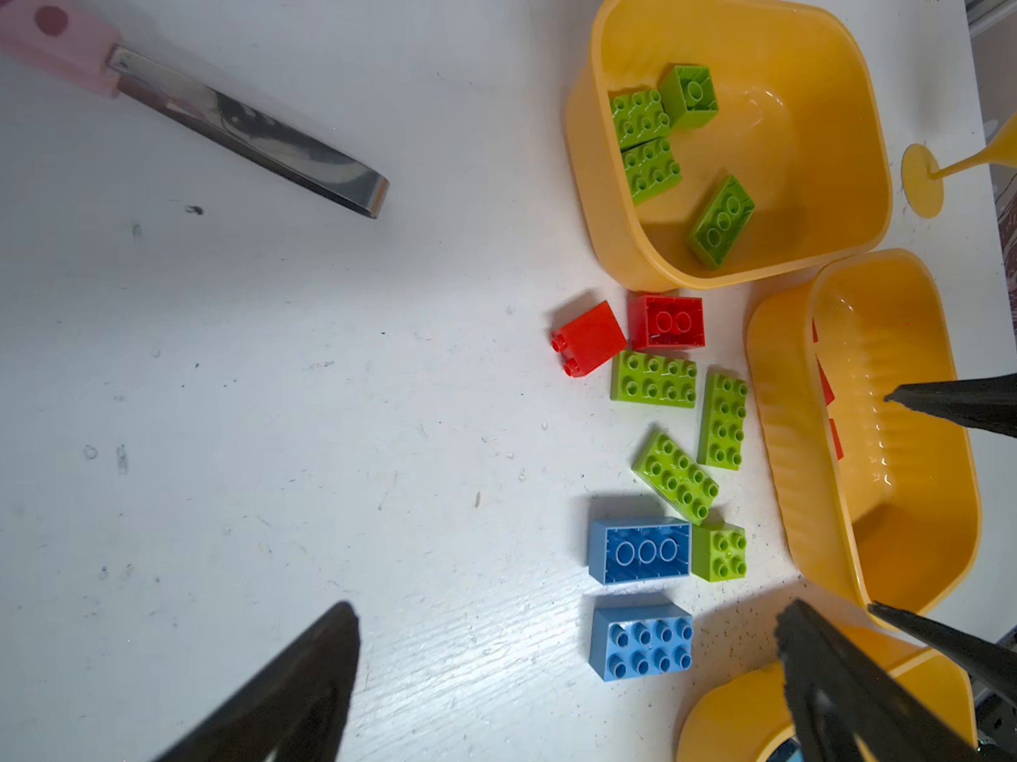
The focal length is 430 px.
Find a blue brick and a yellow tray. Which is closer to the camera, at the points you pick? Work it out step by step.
Blue brick: at (640, 636), depth ~ 26.2 cm
Yellow tray: at (794, 132), depth ~ 37.1 cm
Comparison: 26.2 < 37.1
Closer: blue brick
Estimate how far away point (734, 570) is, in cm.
29.8
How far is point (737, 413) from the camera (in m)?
0.323
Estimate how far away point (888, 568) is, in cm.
35.2
